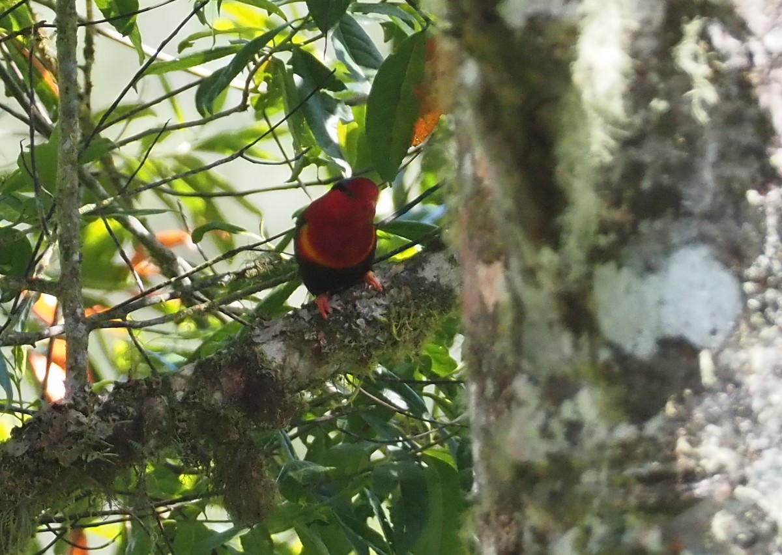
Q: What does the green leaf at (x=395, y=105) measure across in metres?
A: 0.06
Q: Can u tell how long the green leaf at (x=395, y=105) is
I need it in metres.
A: 0.16
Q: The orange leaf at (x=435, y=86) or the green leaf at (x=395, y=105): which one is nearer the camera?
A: orange leaf
